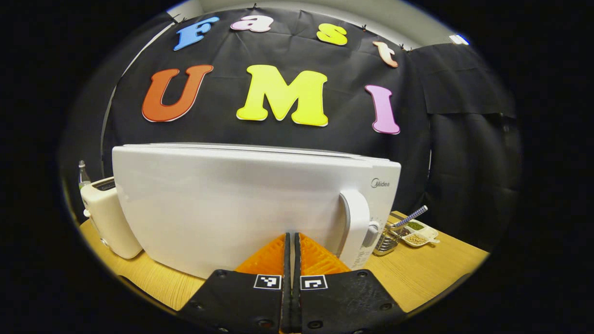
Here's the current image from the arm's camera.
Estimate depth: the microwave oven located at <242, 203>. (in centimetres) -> approximately 12.6 centimetres
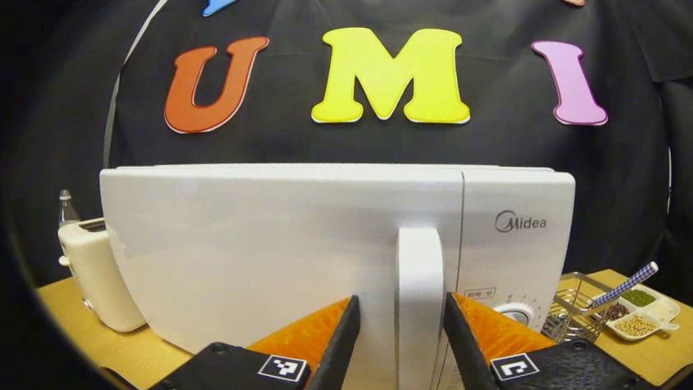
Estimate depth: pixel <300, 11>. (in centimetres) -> approximately 51.6 centimetres
